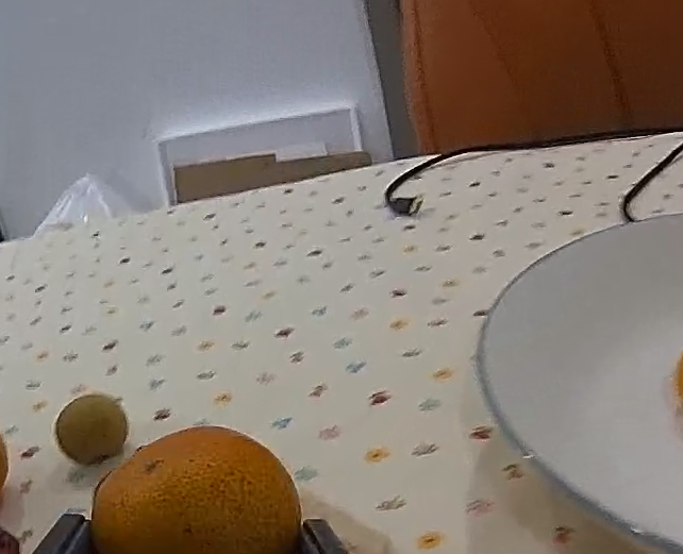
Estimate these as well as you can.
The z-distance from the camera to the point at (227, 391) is 32 centimetres.
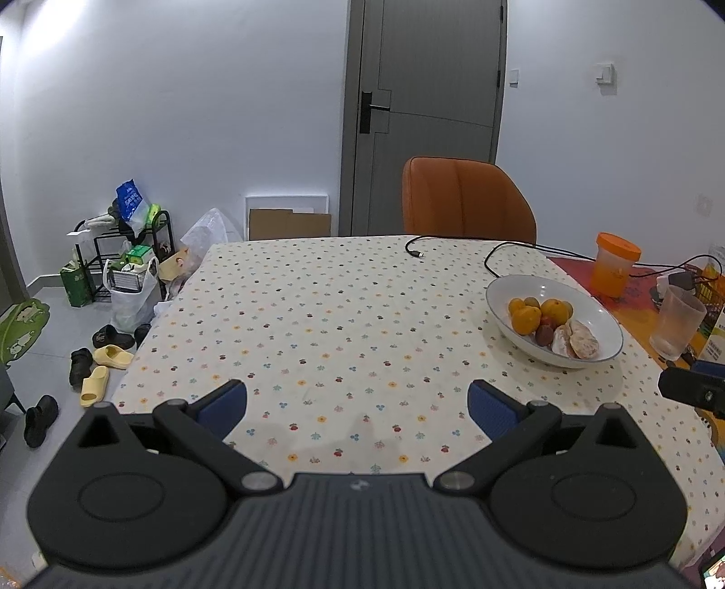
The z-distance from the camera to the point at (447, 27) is 133 centimetres.
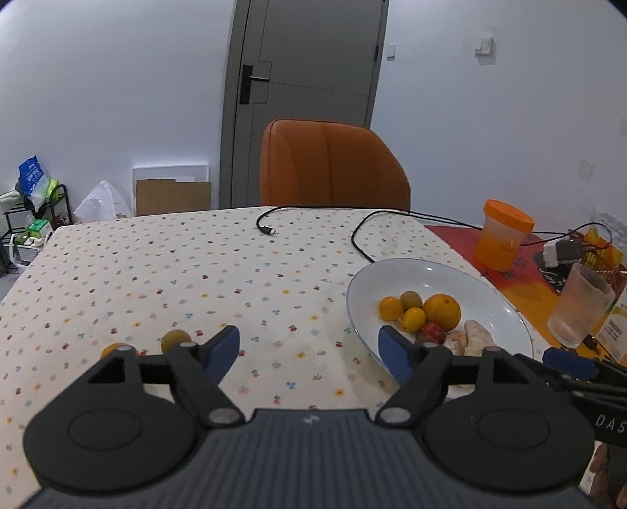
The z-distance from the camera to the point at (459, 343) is 24 centimetres.
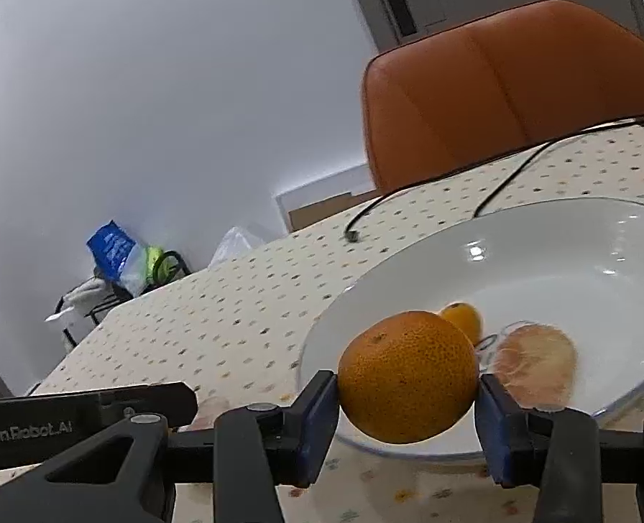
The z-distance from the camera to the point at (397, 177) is 63 centimetres.
